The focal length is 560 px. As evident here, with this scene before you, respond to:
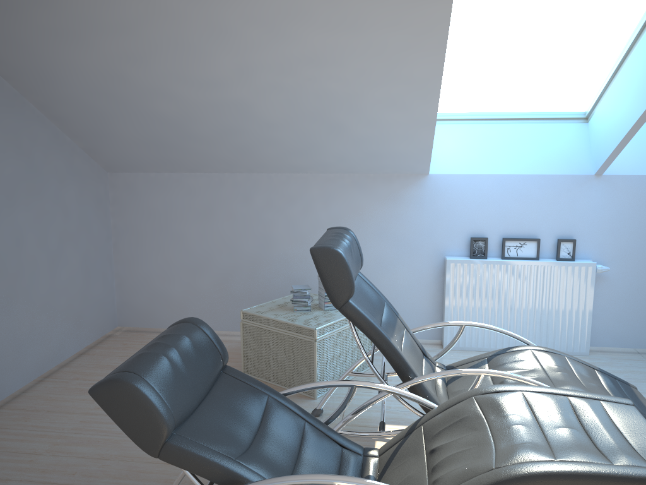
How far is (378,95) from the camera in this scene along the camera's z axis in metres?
3.67

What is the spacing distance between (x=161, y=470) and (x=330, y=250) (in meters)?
1.54

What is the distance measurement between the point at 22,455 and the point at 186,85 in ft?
8.01

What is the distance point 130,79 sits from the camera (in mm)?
3666

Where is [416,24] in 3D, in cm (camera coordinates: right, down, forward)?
(50, -117, 301)

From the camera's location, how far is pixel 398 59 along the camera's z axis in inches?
130

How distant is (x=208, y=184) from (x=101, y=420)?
222 centimetres

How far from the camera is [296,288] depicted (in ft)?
13.7

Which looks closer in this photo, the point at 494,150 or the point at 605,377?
the point at 605,377

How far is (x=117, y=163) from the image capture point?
4.92 metres

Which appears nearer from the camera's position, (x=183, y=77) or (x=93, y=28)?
(x=93, y=28)

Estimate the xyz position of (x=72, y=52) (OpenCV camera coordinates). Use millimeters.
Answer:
(-1532, -1161, 3427)

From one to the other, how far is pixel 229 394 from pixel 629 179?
3.77 meters

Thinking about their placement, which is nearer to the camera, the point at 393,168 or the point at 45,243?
the point at 45,243

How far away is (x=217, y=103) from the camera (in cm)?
388

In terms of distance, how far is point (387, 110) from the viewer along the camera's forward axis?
151 inches

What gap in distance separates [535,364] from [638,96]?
1.98m

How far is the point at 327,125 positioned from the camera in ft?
13.4

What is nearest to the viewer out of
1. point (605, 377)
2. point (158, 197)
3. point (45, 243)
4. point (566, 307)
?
point (605, 377)

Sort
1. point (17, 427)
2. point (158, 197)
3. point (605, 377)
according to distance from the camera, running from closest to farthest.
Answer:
1. point (605, 377)
2. point (17, 427)
3. point (158, 197)

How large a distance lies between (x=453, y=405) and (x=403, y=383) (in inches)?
14.7

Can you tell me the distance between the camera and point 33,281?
4.10 meters

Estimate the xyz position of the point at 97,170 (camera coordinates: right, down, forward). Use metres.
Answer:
(-1.99, -0.64, 4.94)
